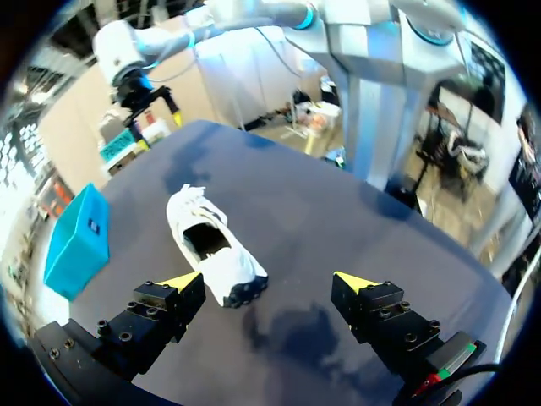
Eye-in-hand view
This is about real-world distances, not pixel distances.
Between the spot at pixel (334, 96) and the spot at pixel (265, 170), how far is it? ~89.7 inches
Checking: how far is the spot at pixel (334, 96) from my camera right now? ~78.5 inches
in the picture how much farther away the spot at pixel (265, 170) is than the spot at pixel (173, 256) ~5.2 inches
The spot at pixel (322, 250): more than 20 inches from the lens or not? Reply YES or NO. NO
Tell me the distance between the camera and the spot at pixel (258, 197). ~15.9 inches
Find the depth of the spot at pixel (259, 284). ~9.8 inches
Estimate the distance between the camera and the spot at pixel (192, 101). ~67.7 inches
What's the length of the vector from the spot at pixel (192, 101) to the spot at pixel (322, 250)? ~86.7 inches
